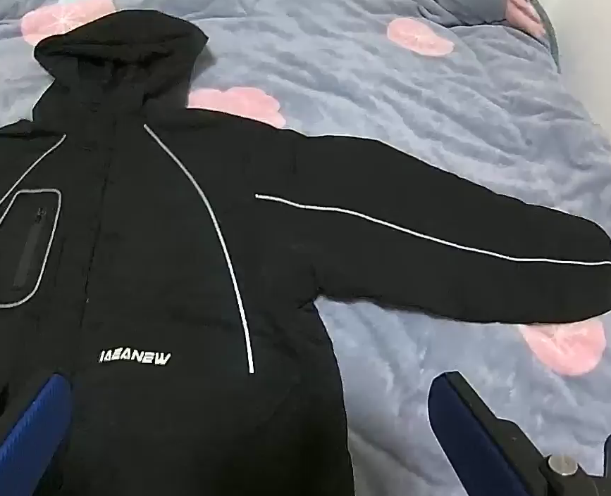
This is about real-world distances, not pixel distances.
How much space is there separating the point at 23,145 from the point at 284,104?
0.381m

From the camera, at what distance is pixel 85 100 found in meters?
0.540

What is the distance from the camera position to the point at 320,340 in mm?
396

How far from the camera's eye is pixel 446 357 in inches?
16.44

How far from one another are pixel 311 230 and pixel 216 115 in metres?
0.224

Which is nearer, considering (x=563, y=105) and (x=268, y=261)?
(x=268, y=261)

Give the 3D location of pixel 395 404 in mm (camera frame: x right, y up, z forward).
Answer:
(88, -147, 388)

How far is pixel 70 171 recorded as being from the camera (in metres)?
0.489

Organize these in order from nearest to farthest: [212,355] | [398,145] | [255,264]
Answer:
1. [212,355]
2. [255,264]
3. [398,145]

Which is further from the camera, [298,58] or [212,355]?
[298,58]

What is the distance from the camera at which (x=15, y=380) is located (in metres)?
0.332

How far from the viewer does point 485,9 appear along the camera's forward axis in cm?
72.5

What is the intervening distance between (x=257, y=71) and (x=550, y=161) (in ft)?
1.591

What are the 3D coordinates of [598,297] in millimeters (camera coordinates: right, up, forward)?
(367, -60, 448)

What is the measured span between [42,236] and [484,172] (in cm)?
58.0

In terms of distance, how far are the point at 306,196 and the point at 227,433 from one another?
10.75 inches

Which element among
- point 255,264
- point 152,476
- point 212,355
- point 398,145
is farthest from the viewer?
point 398,145

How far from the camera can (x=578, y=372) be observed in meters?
0.411

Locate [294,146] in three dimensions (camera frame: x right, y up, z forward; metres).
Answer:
(-0.013, 0.129, 0.545)

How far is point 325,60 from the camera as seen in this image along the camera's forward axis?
2.210 feet

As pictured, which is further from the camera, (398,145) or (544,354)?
(398,145)

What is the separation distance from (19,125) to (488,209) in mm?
652

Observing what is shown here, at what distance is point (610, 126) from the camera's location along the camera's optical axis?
706 mm
